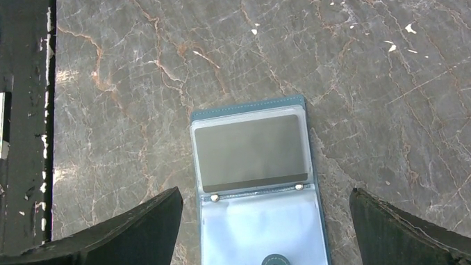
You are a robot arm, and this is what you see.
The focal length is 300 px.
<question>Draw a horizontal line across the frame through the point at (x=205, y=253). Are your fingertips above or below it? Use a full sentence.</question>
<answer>The fingertips appear above the point at (x=205, y=253) in the frame.</answer>
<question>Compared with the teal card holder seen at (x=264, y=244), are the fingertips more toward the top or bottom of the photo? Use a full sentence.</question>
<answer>The fingertips are closer to the top edge than the teal card holder seen at (x=264, y=244).</answer>
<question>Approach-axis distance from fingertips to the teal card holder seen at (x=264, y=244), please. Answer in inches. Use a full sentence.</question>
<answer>Only counting the approach direction, the teal card holder seen at (x=264, y=244) is forward of the fingertip plane by 0.6 in.</answer>
